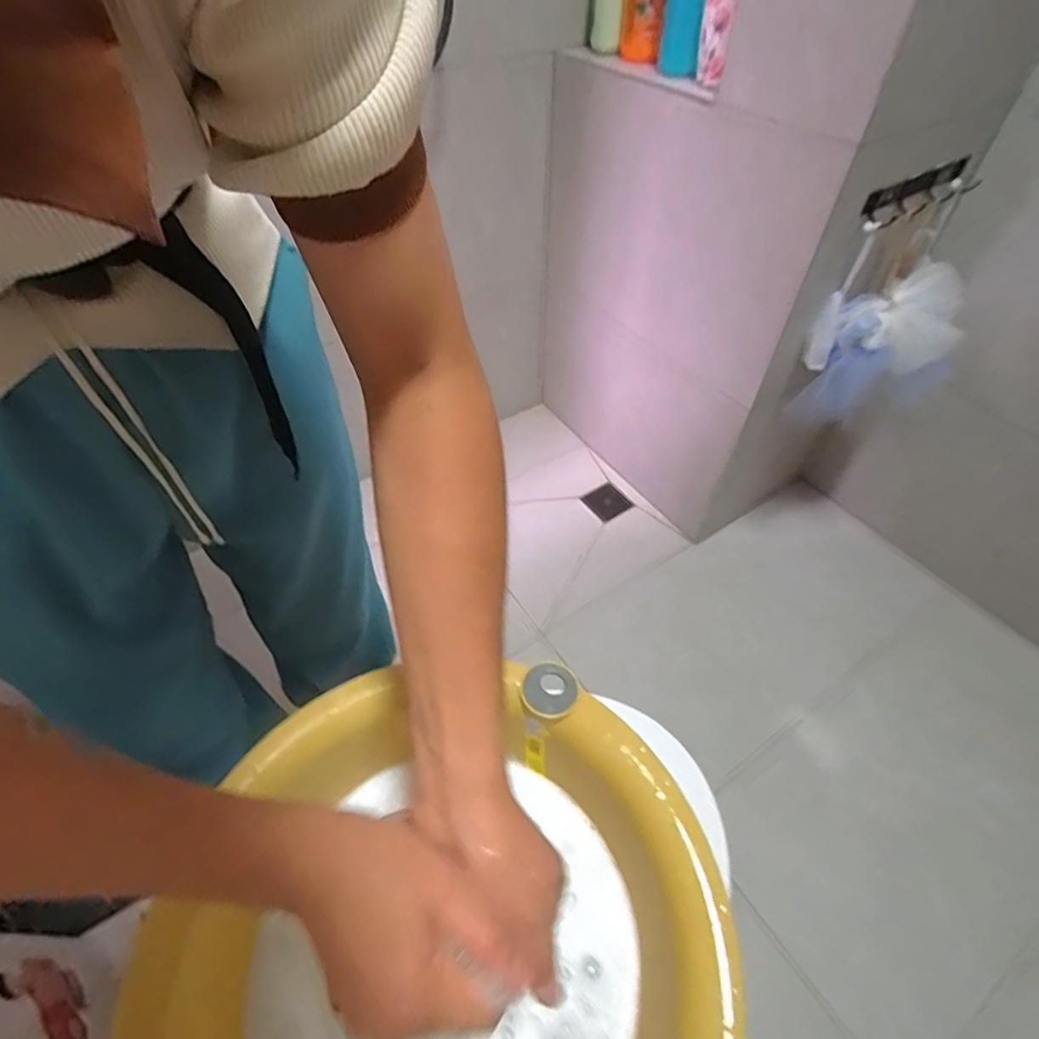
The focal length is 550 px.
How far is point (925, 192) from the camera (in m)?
0.762
